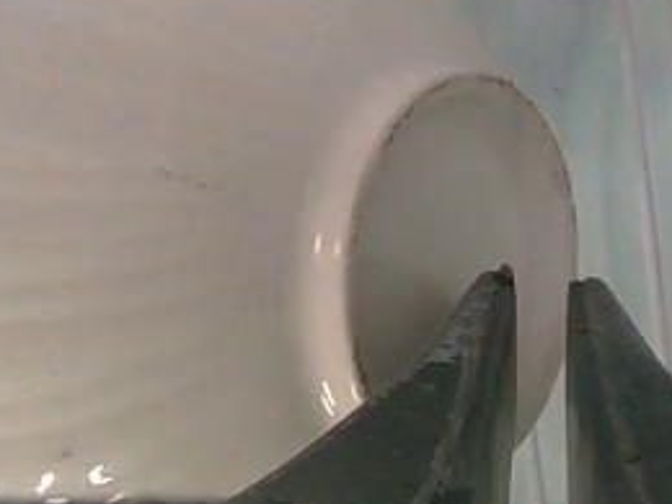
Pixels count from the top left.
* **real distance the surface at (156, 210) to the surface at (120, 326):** 1.5 centimetres
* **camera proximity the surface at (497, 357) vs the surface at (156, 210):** The surface at (497, 357)
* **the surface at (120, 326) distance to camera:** 14.2 centimetres
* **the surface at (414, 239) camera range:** 14.6 centimetres
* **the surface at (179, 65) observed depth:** 14.2 centimetres
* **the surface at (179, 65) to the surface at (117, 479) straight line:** 5.1 centimetres
